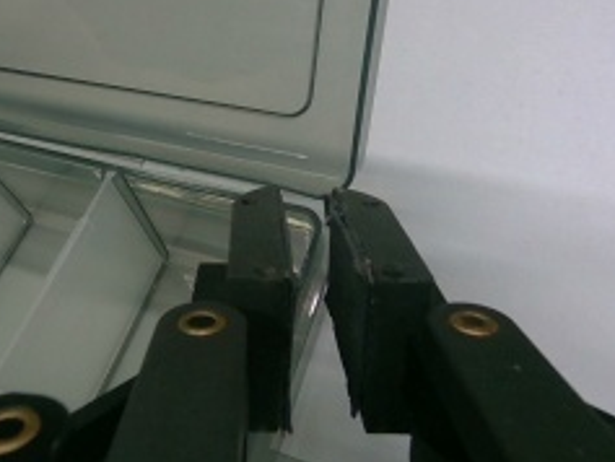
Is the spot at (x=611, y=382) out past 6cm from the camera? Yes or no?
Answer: Yes
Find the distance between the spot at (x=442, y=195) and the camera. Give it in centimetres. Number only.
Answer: 15.9
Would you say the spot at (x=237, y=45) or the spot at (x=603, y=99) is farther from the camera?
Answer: spot at (x=603, y=99)
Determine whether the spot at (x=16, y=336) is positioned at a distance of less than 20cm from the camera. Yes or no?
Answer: Yes
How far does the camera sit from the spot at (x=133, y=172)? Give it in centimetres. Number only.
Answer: 12.2
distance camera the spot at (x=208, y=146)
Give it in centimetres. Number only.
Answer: 14.1
